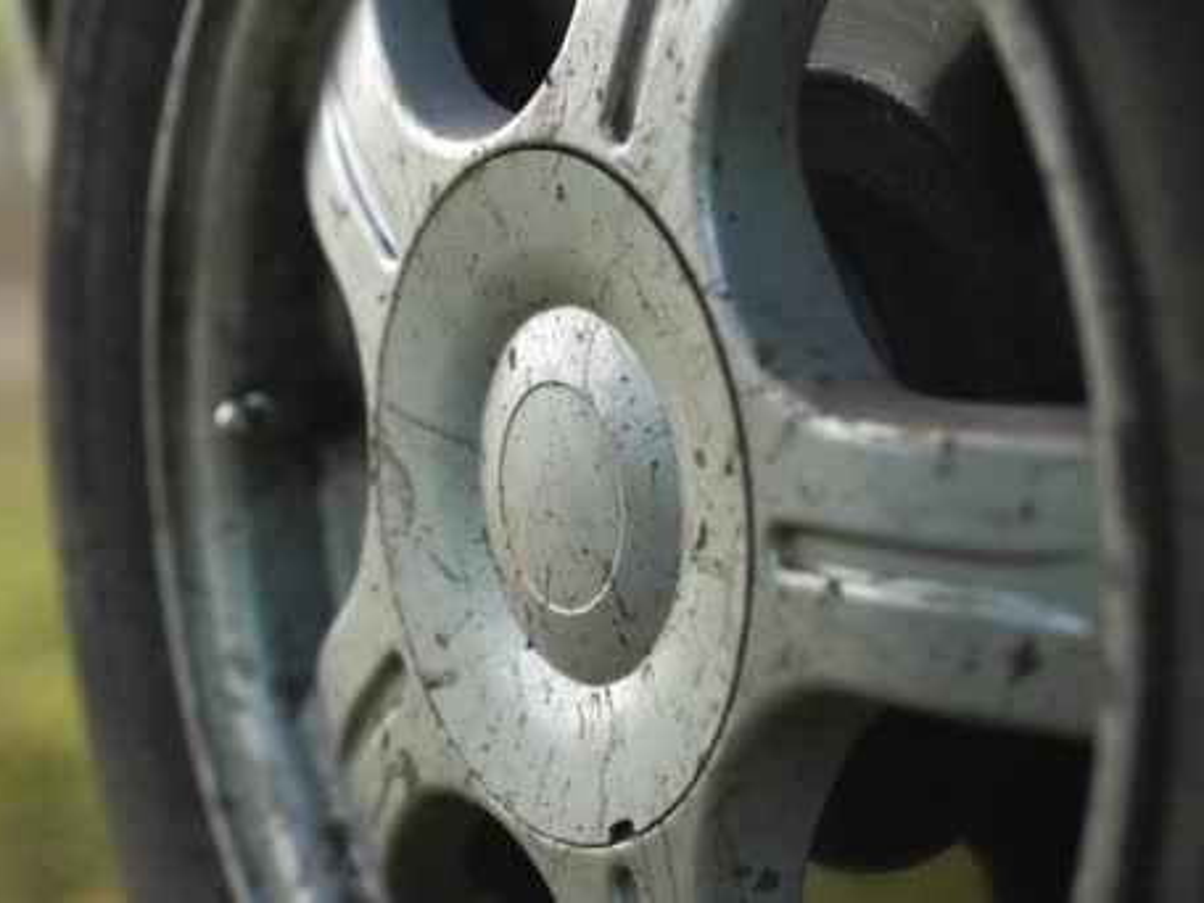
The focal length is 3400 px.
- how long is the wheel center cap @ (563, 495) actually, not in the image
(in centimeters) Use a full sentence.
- Physically, the wheel center cap @ (563, 495) is about 15.9 centimeters in length.
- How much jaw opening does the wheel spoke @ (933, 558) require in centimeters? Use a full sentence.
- The wheel spoke @ (933, 558) measures 6.3 centimeters across.
